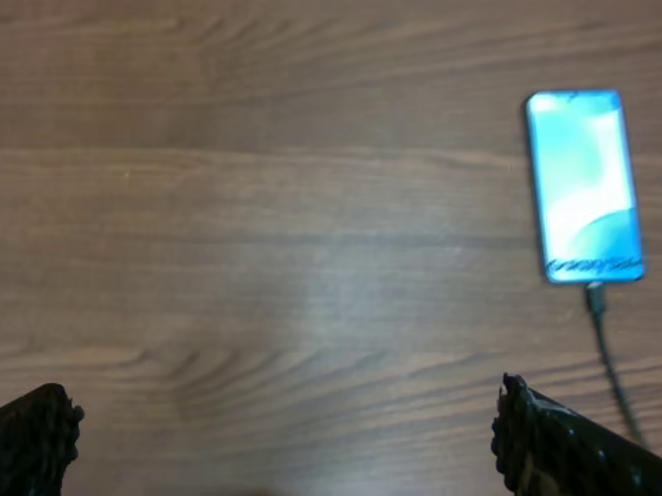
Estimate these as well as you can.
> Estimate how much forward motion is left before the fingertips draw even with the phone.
0.272 metres
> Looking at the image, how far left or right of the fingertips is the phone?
0.236 metres to the right
